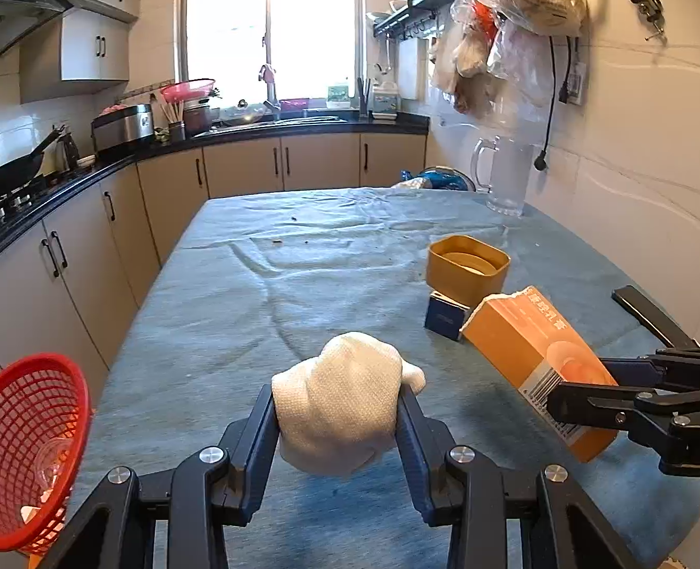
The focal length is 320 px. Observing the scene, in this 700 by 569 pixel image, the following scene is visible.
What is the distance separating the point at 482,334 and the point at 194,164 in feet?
5.009

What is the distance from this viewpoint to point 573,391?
11.2cm

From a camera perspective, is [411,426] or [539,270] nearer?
[411,426]

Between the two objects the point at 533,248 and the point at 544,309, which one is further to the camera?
the point at 533,248

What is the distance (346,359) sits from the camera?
0.110 metres

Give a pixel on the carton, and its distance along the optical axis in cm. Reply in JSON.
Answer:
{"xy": [532, 349], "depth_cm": 13.8}

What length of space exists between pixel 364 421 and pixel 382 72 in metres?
2.000

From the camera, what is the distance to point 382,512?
13.8cm

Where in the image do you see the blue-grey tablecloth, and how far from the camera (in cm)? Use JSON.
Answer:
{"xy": [245, 328], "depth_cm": 26.5}

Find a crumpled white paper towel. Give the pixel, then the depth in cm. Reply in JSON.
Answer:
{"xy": [339, 401], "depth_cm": 10.1}

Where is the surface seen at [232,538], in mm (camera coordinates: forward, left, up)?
(117, 59, -129)

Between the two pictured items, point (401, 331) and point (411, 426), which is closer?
point (411, 426)

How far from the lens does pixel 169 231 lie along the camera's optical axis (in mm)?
1457

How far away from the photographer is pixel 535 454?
164mm

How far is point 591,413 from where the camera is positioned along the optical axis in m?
0.102

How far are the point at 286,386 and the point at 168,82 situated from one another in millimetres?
2159

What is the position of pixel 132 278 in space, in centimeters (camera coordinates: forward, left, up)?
(121.7, 98.1, 4.7)

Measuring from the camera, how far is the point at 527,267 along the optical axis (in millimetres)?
387

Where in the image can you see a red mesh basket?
(15, 453)

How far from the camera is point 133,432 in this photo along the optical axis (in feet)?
0.533

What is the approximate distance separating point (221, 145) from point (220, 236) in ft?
3.707
